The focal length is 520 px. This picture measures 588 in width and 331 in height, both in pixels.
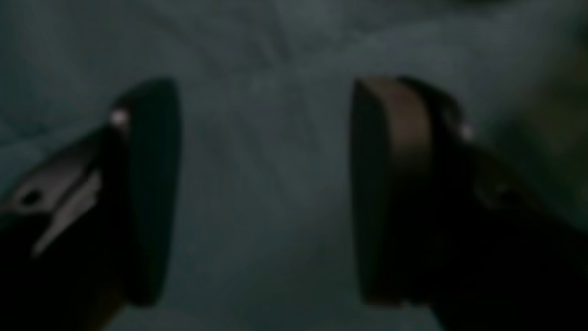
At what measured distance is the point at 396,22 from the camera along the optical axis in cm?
25.0

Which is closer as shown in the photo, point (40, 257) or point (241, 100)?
point (40, 257)

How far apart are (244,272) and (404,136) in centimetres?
15.5

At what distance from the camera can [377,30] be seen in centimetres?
25.0

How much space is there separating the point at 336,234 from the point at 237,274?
0.153ft

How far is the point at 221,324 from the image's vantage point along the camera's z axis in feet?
0.730

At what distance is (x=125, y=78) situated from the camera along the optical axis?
0.851 feet

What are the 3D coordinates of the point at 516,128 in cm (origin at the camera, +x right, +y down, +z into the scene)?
(9.6, -1.6, 22.9)

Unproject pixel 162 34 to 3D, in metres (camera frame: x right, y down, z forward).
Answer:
(-0.067, -0.066, 0.264)

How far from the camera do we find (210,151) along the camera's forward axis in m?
0.244

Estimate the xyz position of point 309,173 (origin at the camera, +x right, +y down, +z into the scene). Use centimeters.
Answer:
(0.7, 0.4, 23.5)

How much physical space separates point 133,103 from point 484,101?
0.182 meters

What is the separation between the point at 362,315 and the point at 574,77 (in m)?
0.139

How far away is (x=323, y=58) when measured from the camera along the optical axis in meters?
0.249

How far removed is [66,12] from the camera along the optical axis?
0.899ft

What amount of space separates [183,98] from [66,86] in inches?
2.48

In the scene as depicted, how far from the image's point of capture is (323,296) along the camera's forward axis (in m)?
0.220

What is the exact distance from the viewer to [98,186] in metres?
0.085

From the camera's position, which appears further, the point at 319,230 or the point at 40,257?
the point at 319,230

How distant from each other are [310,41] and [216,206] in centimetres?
9.1

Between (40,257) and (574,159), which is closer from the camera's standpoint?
(40,257)
